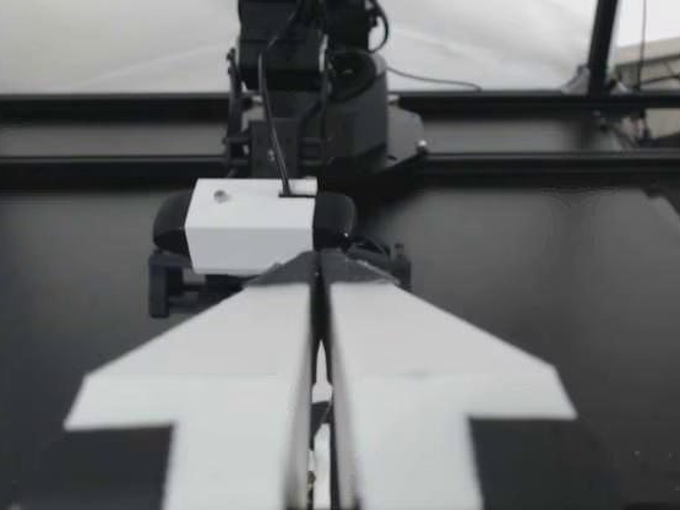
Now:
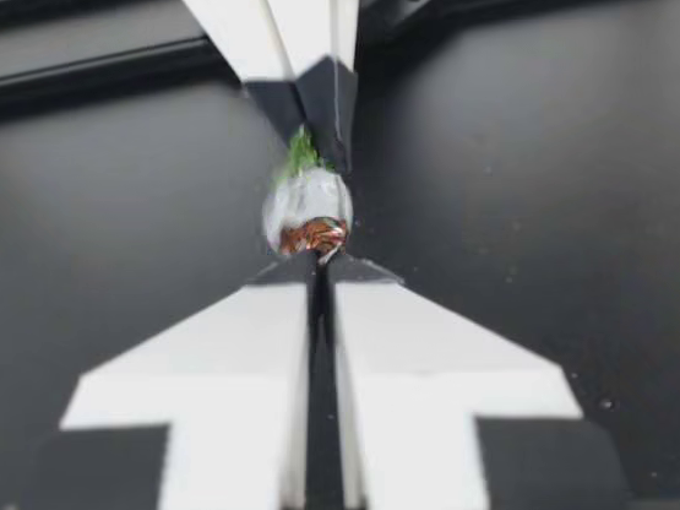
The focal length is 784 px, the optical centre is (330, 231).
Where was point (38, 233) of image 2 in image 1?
[70, 275]
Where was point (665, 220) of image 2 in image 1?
[550, 339]
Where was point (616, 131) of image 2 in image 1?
[526, 276]
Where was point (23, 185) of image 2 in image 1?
[61, 239]
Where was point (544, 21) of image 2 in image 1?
[488, 192]
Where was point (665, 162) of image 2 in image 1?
[557, 302]
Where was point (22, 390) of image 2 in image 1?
[46, 382]
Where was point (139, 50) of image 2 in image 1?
[170, 156]
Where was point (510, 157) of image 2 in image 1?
[446, 281]
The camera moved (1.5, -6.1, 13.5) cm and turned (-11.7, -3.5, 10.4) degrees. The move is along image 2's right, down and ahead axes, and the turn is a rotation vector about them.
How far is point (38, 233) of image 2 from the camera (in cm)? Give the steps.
Same point in image 1: (70, 275)
Lens distortion: small
Without the rotation = (70, 275) rotated by (11.7, 3.5, -10.4) degrees = (119, 157)
Shift in x = 119 − 38 = 81 px
Pixels from centre = 119 − 330 = -211 px
Depth = (focal length × move right − pixels from centre × move ahead) / shift = (784 × 1.5 − (-211) × 13.5) / 81 = (1176 − (-2848.5)) / 81 = 4024.5 / 81 = 49.7 cm
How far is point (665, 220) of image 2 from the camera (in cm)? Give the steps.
Same point in image 1: (550, 339)
Lens distortion: small
Without the rotation = (550, 339) rotated by (11.7, 3.5, -10.4) degrees = (604, 133)
Shift in y = 133 − 220 = -87 px
Pixels from centre = 133 − 231 = -98 px
Depth = (focal length × move down − pixels from centre × move ahead) / shift = (784 × (-6.1) − (-98) × 13.5) / (-87) = (-4782.4 − (-1323)) / (-87) = -3459.4 / (-87) = 39.8 cm
